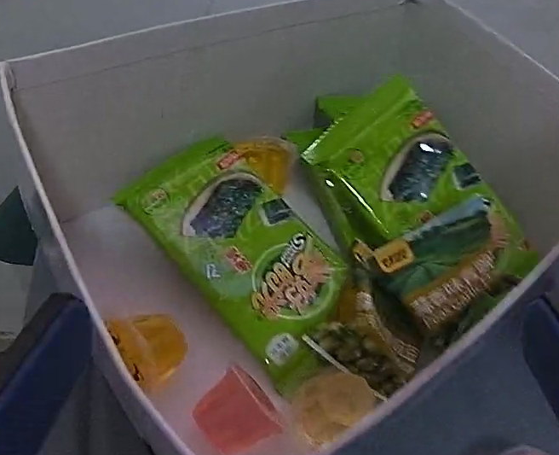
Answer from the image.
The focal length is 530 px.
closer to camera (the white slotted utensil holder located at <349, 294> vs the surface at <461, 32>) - Can't see any white slotted utensil holder.
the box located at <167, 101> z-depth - 28.2 centimeters.
